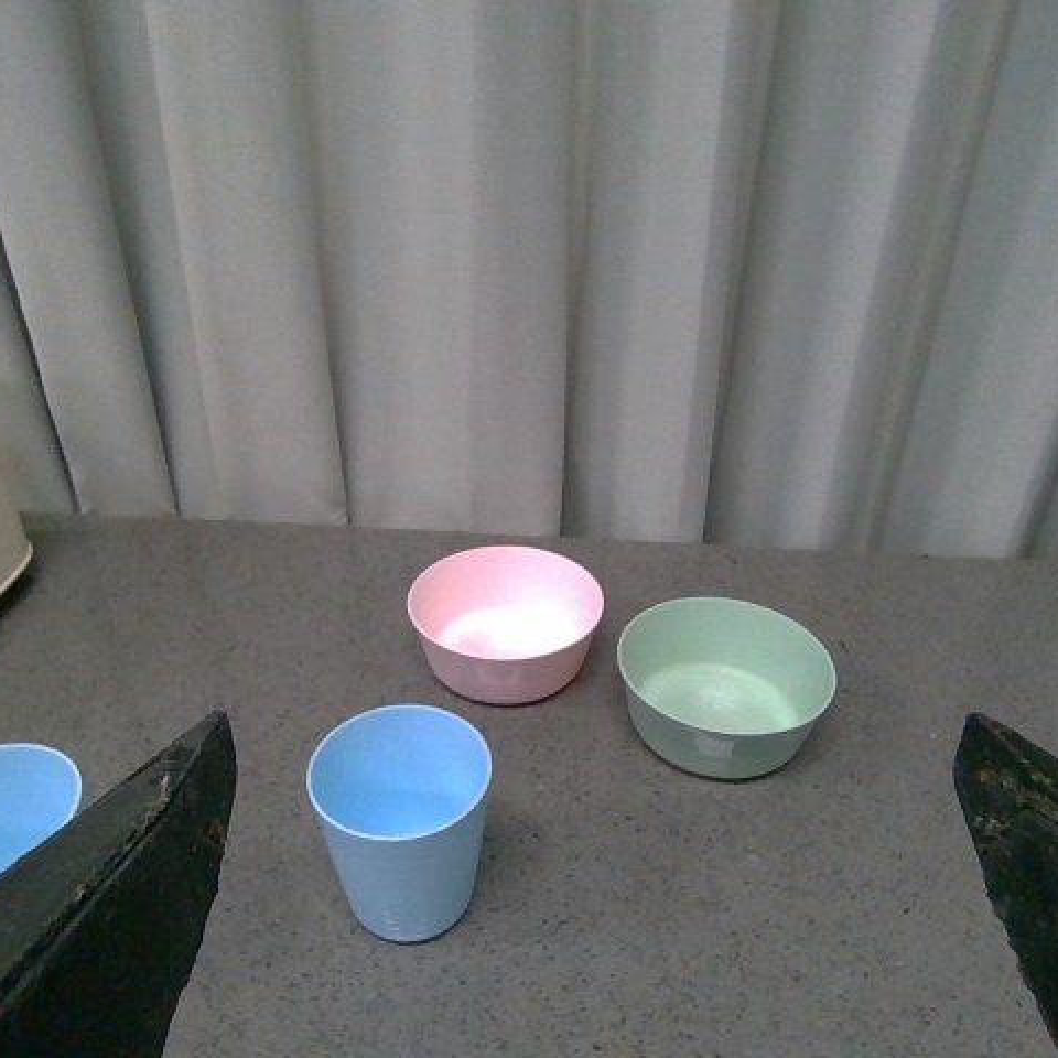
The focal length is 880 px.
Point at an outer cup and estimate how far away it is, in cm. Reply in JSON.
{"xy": [400, 776], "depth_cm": 40.9}
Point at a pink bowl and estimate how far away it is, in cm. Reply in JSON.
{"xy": [508, 618], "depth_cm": 58.5}
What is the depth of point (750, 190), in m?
0.58
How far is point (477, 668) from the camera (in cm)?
49.3
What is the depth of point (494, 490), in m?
0.67
